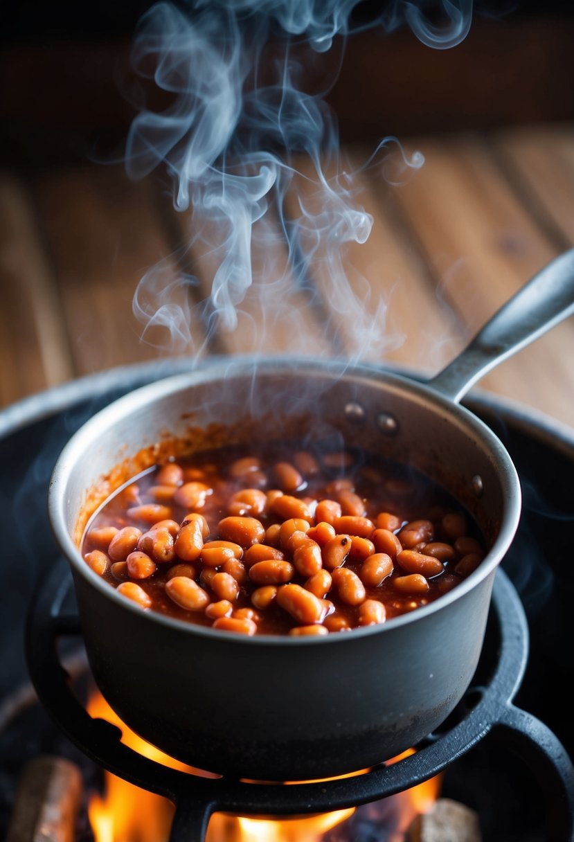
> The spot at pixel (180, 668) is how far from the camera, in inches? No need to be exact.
It's about 15 inches away.
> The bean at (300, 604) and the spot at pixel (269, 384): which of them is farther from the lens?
The spot at pixel (269, 384) is further away.
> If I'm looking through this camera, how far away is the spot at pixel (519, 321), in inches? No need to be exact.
Approximately 19 inches.
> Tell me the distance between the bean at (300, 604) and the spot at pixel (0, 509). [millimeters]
I'd say 185 millimeters.
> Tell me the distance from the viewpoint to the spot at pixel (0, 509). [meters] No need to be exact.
Close to 0.55 meters.
